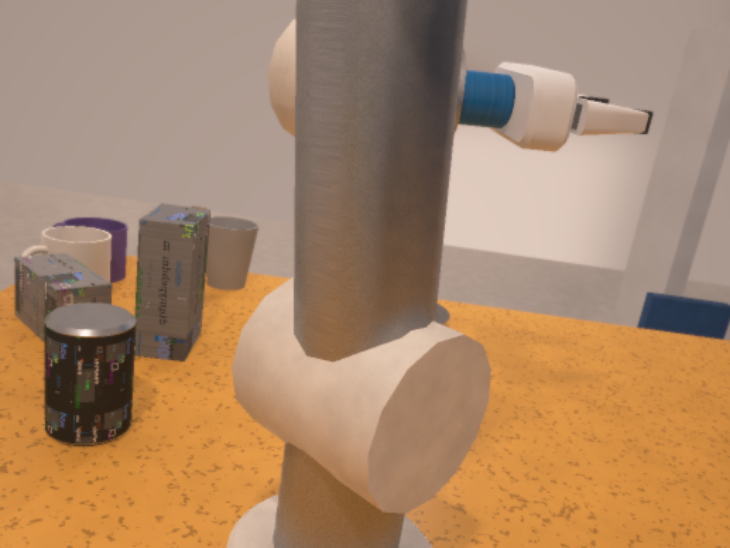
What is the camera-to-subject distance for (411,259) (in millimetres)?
342

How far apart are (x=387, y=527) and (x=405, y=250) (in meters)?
0.180

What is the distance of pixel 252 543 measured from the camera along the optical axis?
1.427ft

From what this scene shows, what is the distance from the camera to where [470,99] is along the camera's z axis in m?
0.529

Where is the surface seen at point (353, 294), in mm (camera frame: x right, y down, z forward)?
(-6, 11, 344)

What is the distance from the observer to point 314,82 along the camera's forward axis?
0.316 metres

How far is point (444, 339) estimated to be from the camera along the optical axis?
1.162 ft

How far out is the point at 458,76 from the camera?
334 mm

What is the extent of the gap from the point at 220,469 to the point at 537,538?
27.3 centimetres

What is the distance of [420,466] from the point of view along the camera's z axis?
0.374 metres

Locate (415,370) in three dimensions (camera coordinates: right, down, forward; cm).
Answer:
(2.6, 5.0, 34.2)

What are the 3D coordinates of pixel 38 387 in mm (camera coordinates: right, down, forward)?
(-327, 114, 658)

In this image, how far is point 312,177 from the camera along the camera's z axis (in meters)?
0.333

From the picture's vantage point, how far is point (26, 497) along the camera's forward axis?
49.7 centimetres

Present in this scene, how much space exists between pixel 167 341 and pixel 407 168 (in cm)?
51.5
